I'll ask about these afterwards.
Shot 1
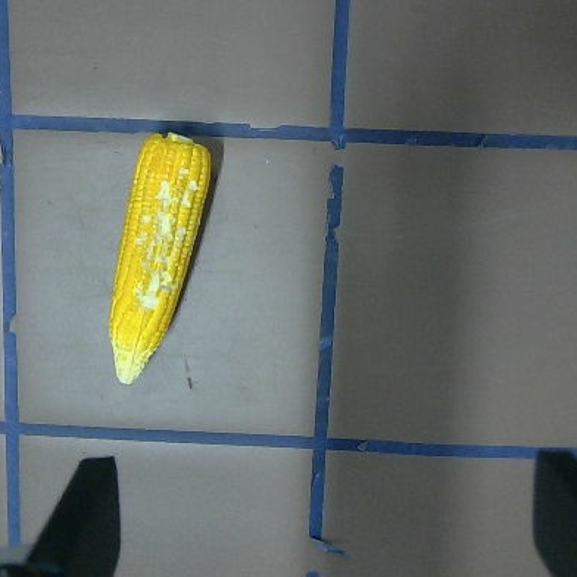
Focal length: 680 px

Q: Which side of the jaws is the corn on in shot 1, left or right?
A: Left.
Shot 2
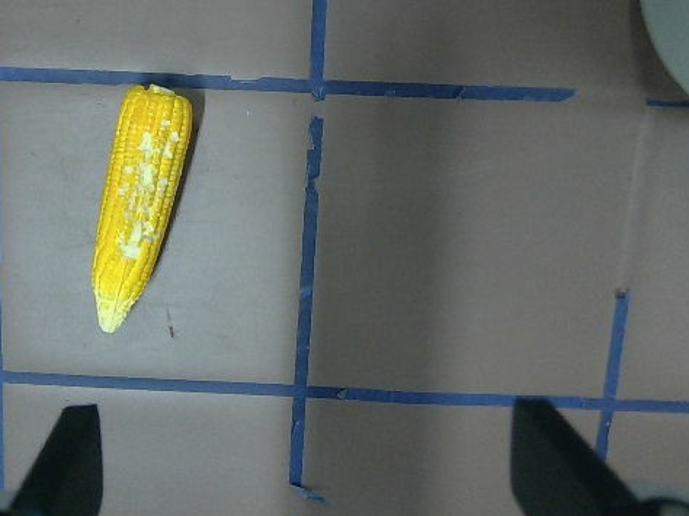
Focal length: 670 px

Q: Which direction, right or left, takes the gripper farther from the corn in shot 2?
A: Right.
